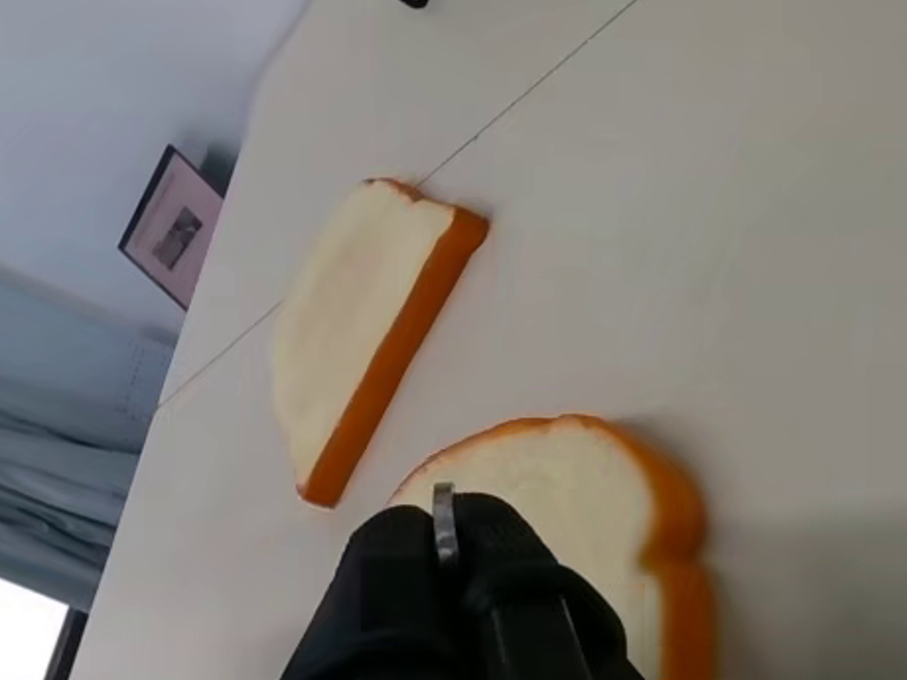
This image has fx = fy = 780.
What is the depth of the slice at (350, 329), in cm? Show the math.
Actual size: about 10.1 cm
Opposite edges: (288, 442), (424, 198)
Size in pixels = sqrt((424 - 288)^2 + (442 - 198)^2) = 279 px
Distance = focal length * actual size / size in pixels = 780 * 10.1 / 279 = 28.2 cm
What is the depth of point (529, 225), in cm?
22.0
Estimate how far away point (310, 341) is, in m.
0.316
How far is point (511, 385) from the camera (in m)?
0.198
